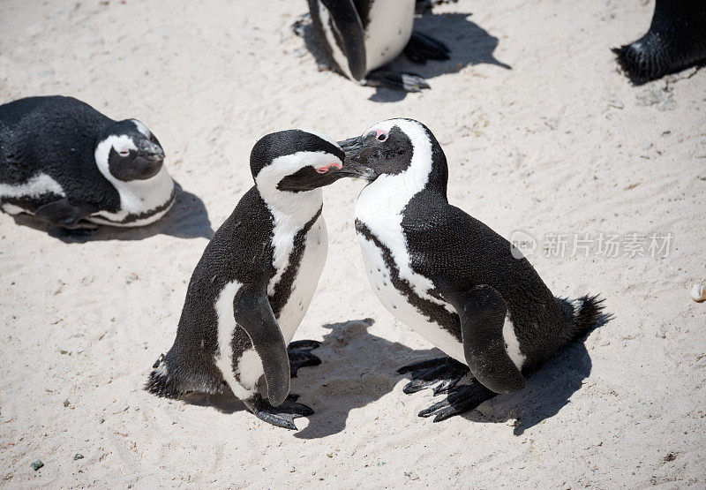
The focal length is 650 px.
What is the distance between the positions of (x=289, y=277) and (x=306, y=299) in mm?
223

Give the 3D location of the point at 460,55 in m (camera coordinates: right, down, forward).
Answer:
(1.02, -1.80, 6.19)

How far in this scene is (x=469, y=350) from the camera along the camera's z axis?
8.95 ft

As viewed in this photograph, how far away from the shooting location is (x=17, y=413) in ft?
11.8

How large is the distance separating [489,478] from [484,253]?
3.20ft

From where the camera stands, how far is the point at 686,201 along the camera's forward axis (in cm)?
422

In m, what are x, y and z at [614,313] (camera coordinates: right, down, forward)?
(1.43, 0.38, 3.57)

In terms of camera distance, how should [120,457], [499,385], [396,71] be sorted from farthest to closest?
[396,71] → [120,457] → [499,385]

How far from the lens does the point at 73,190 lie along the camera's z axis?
16.1ft

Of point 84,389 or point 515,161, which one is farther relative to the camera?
point 515,161

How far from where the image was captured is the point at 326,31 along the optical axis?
233 inches

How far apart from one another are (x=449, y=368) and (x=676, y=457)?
3.80 ft

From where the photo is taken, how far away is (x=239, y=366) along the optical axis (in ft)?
10.8

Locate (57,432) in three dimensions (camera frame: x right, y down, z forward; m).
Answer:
(-1.58, 1.00, 3.48)

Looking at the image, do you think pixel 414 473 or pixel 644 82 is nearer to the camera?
pixel 414 473

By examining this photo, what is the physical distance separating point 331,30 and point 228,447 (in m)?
3.91

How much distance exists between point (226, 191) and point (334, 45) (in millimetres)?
1720

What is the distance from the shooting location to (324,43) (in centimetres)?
606

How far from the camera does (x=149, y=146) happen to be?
4758mm

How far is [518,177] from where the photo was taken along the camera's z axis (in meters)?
4.75

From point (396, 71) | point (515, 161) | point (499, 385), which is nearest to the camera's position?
point (499, 385)

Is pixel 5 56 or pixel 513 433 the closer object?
pixel 513 433

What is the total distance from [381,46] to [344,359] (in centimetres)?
332
